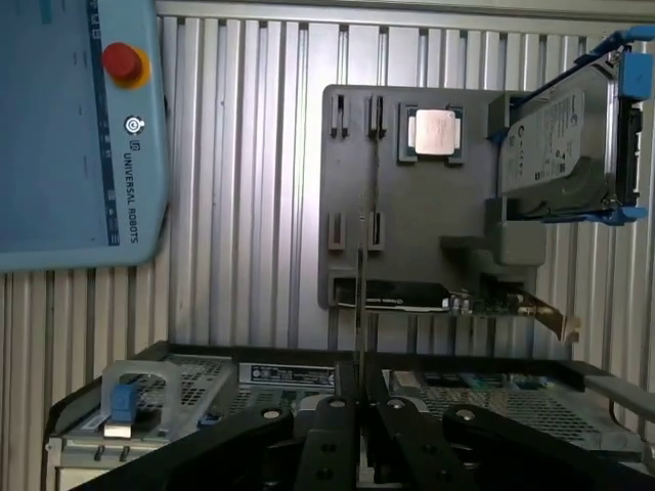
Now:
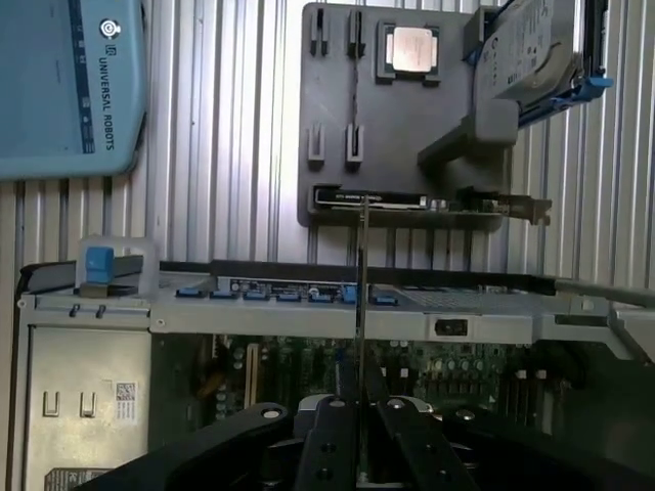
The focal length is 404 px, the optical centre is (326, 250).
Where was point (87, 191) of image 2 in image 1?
[113, 276]
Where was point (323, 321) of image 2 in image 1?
hidden
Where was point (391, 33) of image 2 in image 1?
[413, 115]
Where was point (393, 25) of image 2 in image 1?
[415, 106]
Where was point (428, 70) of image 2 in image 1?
[451, 152]
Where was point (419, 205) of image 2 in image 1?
[441, 307]
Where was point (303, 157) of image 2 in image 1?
[323, 242]
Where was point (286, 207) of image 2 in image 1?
[306, 290]
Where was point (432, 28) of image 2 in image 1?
[455, 108]
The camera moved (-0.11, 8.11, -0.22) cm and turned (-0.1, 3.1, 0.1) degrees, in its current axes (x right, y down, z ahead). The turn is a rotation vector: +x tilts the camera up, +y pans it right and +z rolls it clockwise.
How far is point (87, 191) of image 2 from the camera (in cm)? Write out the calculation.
Same point in image 1: (113, 276)
Lens distortion: small
Without the rotation = (113, 276) rotated by (0.1, -3.1, -0.1) degrees = (84, 276)
Parallax in y = 276 - 191 = 85 px
Pixels from centre = 276 - 250 = 26 px
Depth = (focal length * move down - pixels from centre * move ahead) / parallax = (404 * 8.11 - 26 * (-0.22)) / 85 = (3276.44 - (-5.72)) / 85 = 3282.16 / 85 = 38.6 cm
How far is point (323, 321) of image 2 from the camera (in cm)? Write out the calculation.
Same point in image 1: hidden, so can't triangulate
Depth by eye ~ 23.2 cm
